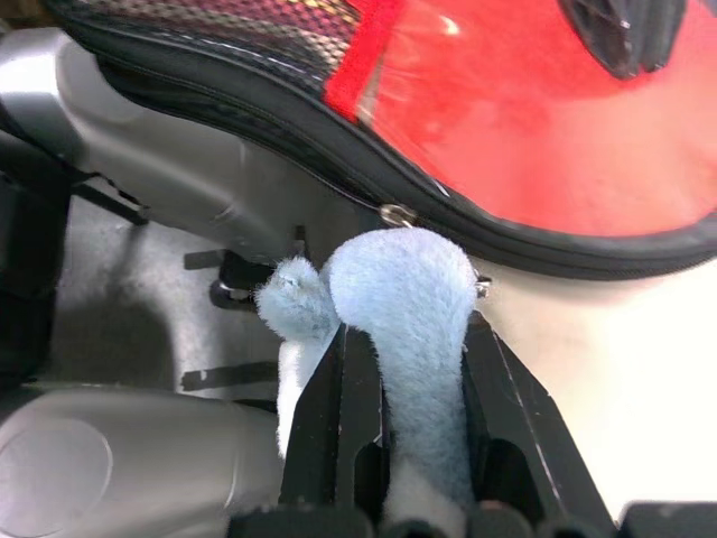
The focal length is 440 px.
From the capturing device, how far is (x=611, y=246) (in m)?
0.138

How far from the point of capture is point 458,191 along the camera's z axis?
133 millimetres

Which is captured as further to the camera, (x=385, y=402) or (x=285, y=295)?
(x=285, y=295)

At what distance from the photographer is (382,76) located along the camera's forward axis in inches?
5.48

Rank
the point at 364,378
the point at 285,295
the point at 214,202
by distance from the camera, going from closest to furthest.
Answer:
the point at 364,378, the point at 285,295, the point at 214,202

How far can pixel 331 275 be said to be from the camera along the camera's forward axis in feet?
0.308

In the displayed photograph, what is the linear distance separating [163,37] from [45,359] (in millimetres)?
197

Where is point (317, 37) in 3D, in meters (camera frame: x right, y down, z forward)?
(-0.012, -0.075, 0.142)

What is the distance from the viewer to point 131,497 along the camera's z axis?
0.781ft

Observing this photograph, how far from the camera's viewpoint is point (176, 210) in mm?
356

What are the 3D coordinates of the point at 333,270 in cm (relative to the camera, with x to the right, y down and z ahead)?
(-0.4, 0.0, 9.4)

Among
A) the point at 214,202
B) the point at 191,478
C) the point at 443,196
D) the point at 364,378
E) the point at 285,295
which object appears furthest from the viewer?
the point at 214,202

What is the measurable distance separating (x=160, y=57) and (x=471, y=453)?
164 mm

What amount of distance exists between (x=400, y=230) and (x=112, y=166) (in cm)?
28.0

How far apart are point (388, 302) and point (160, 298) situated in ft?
2.667

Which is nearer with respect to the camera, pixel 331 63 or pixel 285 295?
pixel 285 295

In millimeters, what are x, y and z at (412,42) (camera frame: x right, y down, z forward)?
(19, -74, 143)

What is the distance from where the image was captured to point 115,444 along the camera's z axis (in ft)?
0.776

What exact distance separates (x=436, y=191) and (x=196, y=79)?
0.095m

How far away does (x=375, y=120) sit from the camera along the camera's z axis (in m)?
0.136

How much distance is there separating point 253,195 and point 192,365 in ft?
1.644

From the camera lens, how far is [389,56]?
141 mm
